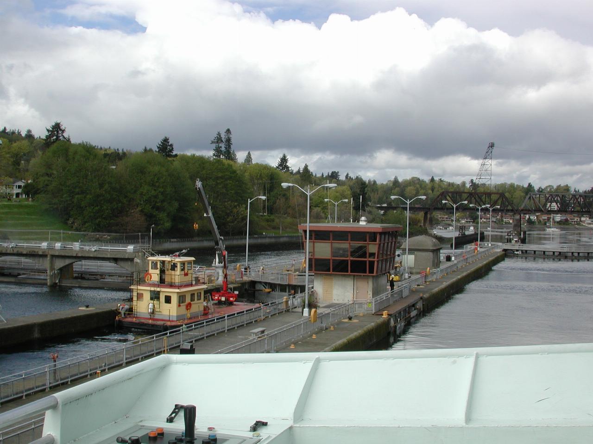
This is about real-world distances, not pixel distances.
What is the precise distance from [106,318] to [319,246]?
623 inches

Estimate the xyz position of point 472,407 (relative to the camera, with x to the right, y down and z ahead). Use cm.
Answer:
(229, 241, 774)

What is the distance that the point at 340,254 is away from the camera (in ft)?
140

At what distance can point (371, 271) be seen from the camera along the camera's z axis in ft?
139

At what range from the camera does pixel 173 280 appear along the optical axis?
39094 mm

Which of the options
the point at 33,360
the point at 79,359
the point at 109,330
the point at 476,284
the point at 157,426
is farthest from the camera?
the point at 476,284

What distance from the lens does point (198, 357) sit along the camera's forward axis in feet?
28.7

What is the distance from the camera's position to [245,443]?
23.4 ft

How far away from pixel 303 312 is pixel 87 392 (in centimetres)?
2957

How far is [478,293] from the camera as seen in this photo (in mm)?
62625

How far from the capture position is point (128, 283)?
62500mm

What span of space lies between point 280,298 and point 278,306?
13.8 meters

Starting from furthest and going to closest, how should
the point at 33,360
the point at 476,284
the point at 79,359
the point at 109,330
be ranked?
1. the point at 476,284
2. the point at 109,330
3. the point at 33,360
4. the point at 79,359

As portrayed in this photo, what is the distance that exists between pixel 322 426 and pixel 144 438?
7.32ft

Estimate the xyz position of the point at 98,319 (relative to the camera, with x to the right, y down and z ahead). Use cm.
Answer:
(-1360, 674, 4094)

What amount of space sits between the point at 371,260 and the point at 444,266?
32206mm

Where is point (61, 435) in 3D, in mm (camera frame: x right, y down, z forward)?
(-2662, 2421, 6734)

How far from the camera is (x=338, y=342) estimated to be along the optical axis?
95.3 ft

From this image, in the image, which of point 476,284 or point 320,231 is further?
point 476,284

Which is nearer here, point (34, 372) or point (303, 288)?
point (34, 372)

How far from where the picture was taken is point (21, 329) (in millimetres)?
36062

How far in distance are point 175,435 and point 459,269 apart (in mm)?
72511

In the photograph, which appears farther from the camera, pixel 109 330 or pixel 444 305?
pixel 444 305
